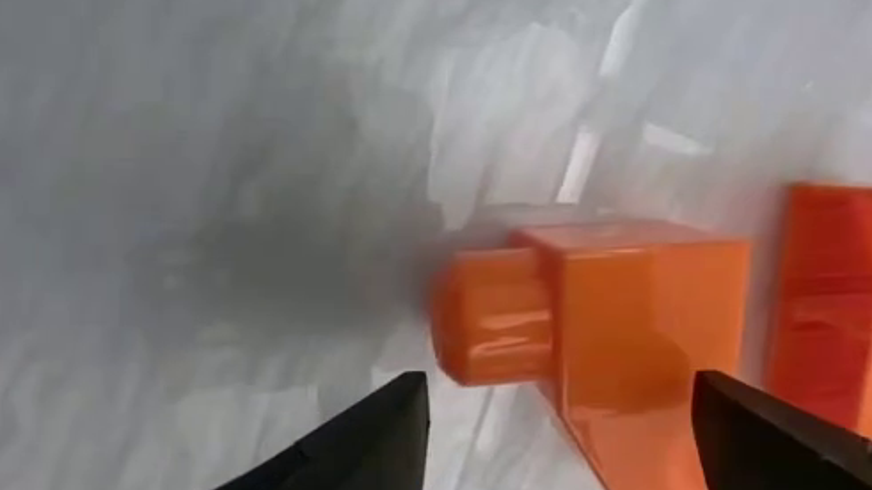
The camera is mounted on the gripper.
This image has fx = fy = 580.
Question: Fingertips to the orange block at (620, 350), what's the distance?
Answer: 1.5 centimeters

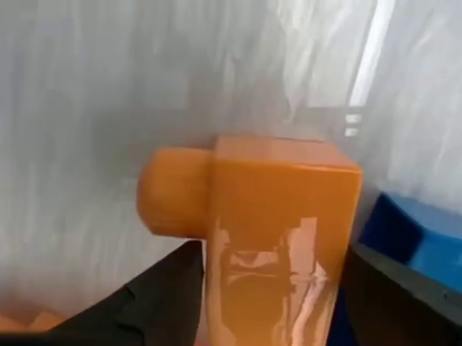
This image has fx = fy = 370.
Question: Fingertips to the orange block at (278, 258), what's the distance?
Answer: 1.5 centimeters

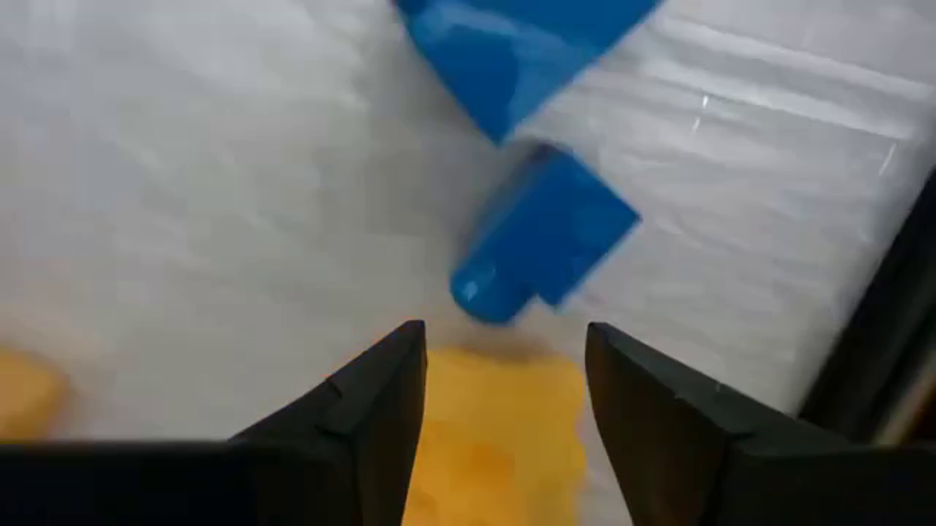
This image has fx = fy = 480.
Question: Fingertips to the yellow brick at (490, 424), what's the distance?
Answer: 4.7 centimeters

